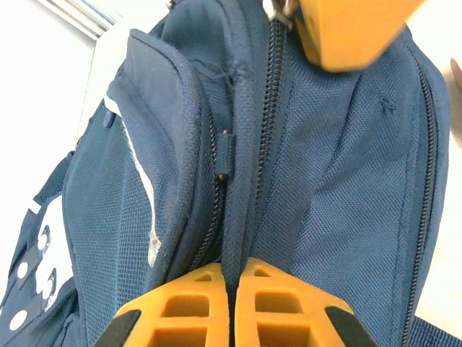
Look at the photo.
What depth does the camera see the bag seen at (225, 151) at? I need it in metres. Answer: Around 0.081 m.
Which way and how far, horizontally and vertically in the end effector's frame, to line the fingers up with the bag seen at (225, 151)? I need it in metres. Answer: Left by 0.002 m, up by 0.042 m.
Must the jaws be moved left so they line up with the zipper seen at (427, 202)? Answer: Nope.
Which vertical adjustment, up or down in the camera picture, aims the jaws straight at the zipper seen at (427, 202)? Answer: Up.
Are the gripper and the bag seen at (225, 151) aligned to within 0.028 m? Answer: Nope.
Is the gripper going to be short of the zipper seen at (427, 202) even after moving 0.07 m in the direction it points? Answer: Nope.
